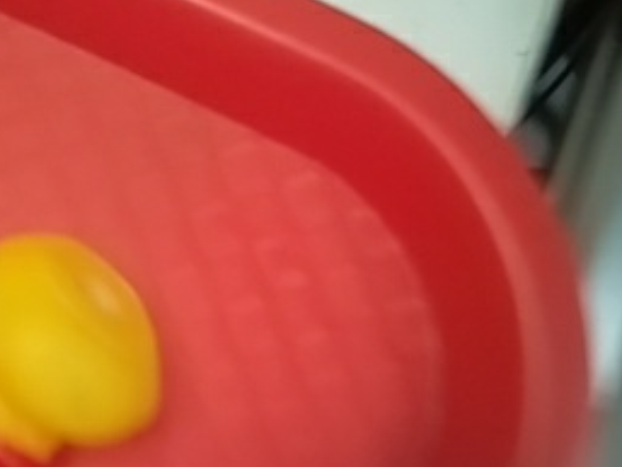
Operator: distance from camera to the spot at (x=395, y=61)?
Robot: Approximately 5.0 in.
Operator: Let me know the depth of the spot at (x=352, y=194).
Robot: That's 5.3 in.
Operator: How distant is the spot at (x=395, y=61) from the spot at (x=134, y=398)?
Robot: Straight line: 2.5 in.
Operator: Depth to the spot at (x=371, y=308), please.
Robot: The depth is 5.1 in.
